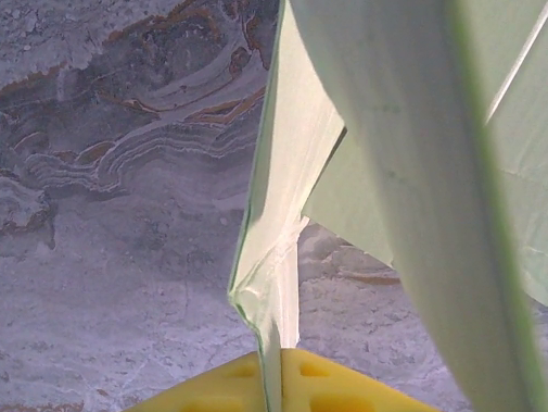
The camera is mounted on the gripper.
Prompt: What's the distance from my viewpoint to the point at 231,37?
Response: The range from the camera to the point at 231,37 is 5.9 inches.

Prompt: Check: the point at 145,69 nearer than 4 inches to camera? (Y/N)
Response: N

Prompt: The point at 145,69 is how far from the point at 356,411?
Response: Between the point at 356,411 and the point at 145,69, the distance is 5.3 inches.

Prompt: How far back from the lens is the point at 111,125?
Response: The point at 111,125 has a depth from the camera of 6.3 inches.

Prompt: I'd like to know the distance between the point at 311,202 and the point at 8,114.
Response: The distance separating the point at 311,202 and the point at 8,114 is roughly 5.0 inches.

